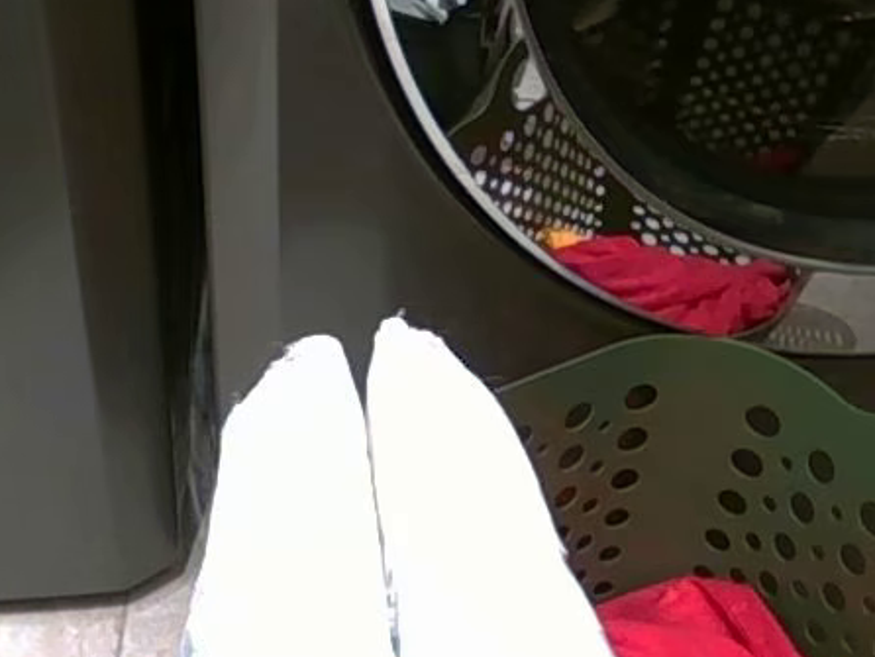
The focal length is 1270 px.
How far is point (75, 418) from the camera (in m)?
0.788
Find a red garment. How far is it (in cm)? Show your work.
Position in the image: (709, 295)
Edge pixels: (570, 269), (781, 306)
Size in the image = √((781 − 570)² + (306 − 269)²) = 214 px
Real size ≈ 11.2 cm
Depth = focal length × real size ÷ size in the image = 1270 × 11.2 ÷ 214 = 66.5 cm
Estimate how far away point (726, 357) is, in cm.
67.4
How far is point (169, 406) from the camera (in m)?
0.821
